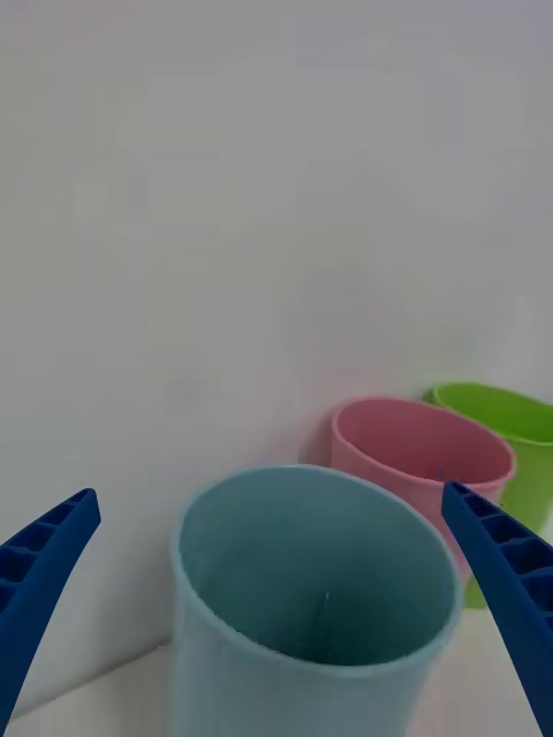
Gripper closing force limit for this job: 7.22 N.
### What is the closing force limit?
7.22 N

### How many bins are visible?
Three

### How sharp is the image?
Somewhat soft and blurry

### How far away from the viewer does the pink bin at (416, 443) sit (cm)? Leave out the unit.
50.8

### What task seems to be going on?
The gripper seems to be reaching toward a light blue bin, perhaps to pick something up or drop it in.

